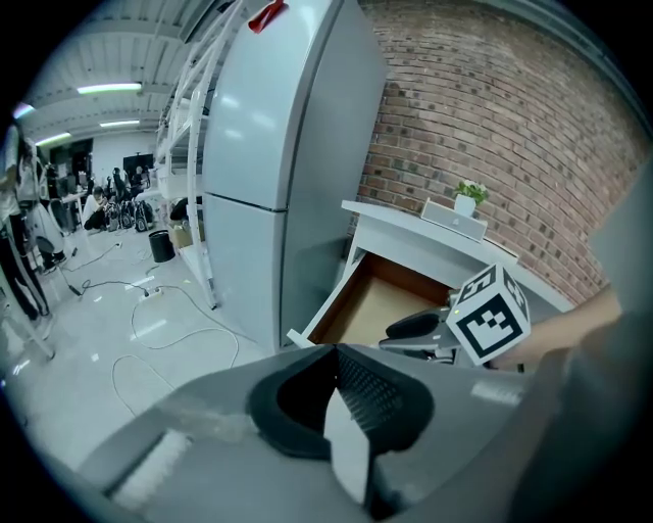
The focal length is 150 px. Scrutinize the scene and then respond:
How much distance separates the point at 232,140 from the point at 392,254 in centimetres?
54.9

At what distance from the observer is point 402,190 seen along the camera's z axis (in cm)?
68.6

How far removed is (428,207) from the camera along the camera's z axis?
0.484m

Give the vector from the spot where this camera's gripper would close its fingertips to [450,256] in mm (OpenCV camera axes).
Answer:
(214, -67, 134)

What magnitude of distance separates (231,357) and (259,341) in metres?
0.166

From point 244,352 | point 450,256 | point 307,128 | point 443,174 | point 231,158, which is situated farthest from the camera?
point 244,352

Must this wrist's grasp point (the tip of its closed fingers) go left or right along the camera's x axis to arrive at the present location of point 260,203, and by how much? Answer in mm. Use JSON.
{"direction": "left", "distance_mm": 184}

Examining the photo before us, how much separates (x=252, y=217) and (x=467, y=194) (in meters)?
0.732

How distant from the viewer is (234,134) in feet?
1.079

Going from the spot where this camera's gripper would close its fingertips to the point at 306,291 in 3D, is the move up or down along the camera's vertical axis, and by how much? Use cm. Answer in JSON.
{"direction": "down", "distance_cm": 7.1}

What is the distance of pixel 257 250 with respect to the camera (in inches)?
16.71

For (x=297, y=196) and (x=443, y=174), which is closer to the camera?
(x=297, y=196)

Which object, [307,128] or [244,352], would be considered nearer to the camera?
[307,128]

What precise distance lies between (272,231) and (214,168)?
0.377m

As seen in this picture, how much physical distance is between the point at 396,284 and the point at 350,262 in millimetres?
182

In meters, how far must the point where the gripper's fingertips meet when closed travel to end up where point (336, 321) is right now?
0.282

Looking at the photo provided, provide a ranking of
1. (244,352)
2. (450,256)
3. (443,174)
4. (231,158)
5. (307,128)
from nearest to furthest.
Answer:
(450,256)
(307,128)
(231,158)
(443,174)
(244,352)

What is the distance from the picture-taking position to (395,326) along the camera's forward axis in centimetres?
23.4

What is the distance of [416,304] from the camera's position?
0.405m

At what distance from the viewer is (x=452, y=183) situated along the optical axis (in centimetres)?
55.7

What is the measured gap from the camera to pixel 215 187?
17.49 inches

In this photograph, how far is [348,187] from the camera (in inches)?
24.94

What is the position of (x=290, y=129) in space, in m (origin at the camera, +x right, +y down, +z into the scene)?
(-0.089, -0.297, 0.268)

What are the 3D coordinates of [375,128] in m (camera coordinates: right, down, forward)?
(0.235, -0.707, 0.629)

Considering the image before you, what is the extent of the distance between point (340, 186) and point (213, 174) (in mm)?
482

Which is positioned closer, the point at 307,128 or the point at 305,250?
the point at 307,128

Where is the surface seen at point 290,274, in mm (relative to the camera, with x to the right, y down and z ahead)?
(-139, 35, 520)
